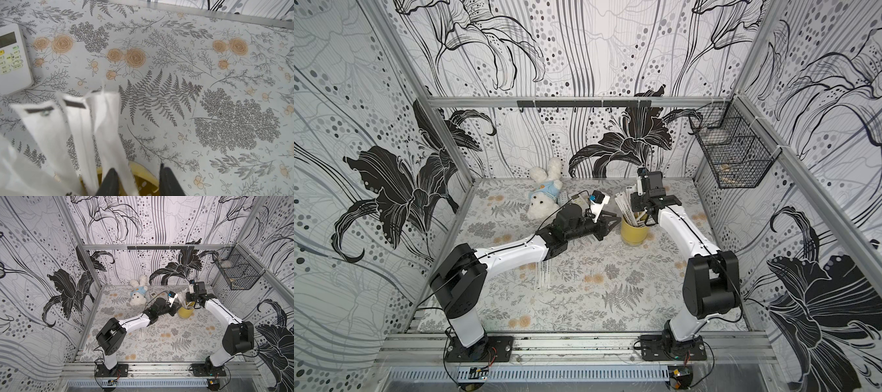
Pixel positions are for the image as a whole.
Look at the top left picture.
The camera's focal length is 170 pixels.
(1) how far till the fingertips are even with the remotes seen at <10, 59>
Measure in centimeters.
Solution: approximately 21.4 cm
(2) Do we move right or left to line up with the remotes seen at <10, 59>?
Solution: left
